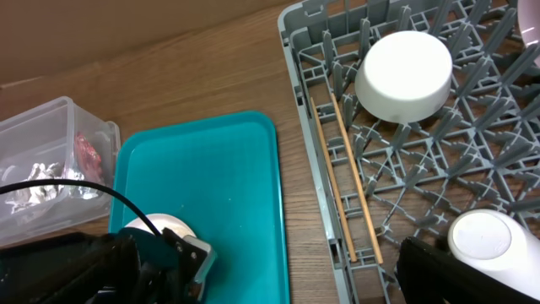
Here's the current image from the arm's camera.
Q1. do i go right to grab the white cup?
[A] Yes
[B] No
A1. [A]

Q2. For alignment with the upturned white bowl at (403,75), is a rightward move of the end effector required?
[A] No
[B] Yes
A2. [B]

Q3. Please tell me how far I should go up or down in the gripper frame to center on the upturned white bowl. Report lengths in metres.
A3. up 0.018 m

Q4. You're trying to reach the chopsticks. Move left or right?
[A] left
[B] right
A4. [B]

Q5. How far forward is the upturned white bowl, measured from the fingertips along where the gripper points?
[A] 0.044 m
[B] 0.079 m
[C] 0.145 m
[D] 0.263 m
A5. [D]

